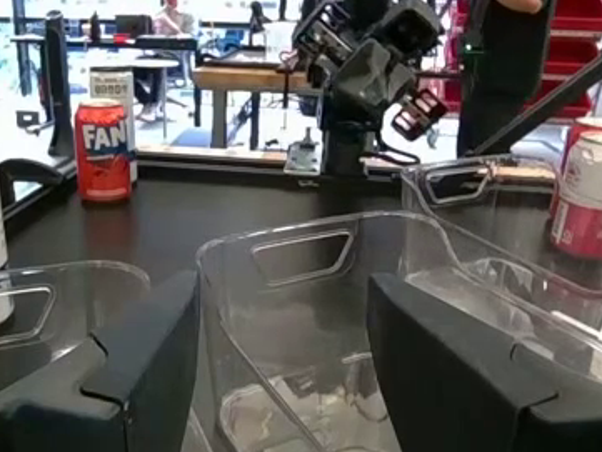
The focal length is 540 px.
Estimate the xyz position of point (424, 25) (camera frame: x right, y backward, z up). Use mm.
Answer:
(125, -565, 206)

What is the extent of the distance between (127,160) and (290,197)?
247 mm

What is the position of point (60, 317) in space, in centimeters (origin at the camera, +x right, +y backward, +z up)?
(-15.2, -32.6, -5.8)

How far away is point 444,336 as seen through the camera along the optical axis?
0.264ft

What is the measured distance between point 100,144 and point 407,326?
697mm

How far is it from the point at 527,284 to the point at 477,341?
0.493m

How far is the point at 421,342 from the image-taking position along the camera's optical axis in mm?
84

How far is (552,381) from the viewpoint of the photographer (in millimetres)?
69

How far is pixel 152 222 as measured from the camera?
0.708 meters

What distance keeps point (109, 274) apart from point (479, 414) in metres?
0.271

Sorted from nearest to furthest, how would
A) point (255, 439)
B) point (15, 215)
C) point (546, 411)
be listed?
point (546, 411) → point (255, 439) → point (15, 215)

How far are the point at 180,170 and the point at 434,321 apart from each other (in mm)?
885

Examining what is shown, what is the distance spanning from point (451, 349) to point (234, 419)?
267 mm

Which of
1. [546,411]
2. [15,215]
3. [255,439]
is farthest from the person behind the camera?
[15,215]

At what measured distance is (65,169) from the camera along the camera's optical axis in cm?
75.9

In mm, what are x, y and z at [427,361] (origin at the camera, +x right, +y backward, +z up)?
(18, -83, -20)

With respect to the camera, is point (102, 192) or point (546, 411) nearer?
point (546, 411)

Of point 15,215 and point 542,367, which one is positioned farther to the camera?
point 15,215

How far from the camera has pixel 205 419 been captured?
31.3 cm

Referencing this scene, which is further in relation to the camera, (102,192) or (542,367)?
(102,192)

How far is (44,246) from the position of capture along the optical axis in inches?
24.10

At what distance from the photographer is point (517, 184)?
2.605ft

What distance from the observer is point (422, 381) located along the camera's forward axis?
8.4 cm
